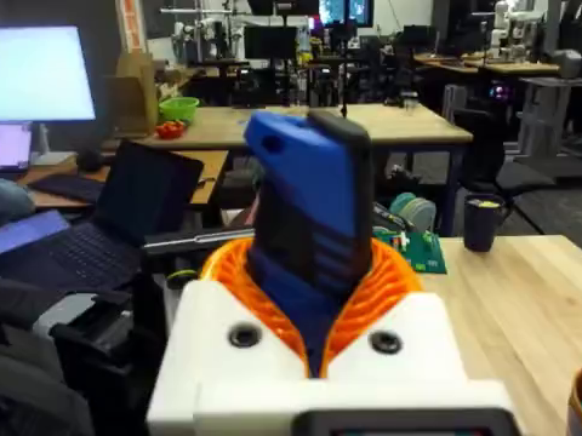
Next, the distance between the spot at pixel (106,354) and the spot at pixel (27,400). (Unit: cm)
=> It's about 15.3 cm.
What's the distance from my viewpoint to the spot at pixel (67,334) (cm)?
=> The depth is 32.0 cm.
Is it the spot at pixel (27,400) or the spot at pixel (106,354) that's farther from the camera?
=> The spot at pixel (27,400), I'd say.
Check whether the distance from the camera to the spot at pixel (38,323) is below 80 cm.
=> Yes
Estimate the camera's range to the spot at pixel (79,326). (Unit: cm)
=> 32.7 cm or so.
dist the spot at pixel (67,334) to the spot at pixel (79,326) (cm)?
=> About 1.0 cm apart.
